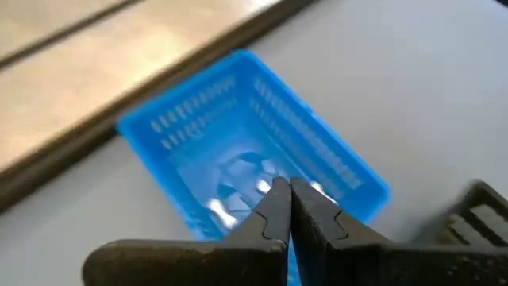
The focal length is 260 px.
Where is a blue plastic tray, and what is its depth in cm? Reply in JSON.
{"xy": [228, 133], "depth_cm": 23.0}
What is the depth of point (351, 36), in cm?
30.1
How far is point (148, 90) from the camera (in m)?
0.225
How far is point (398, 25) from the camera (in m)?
0.317
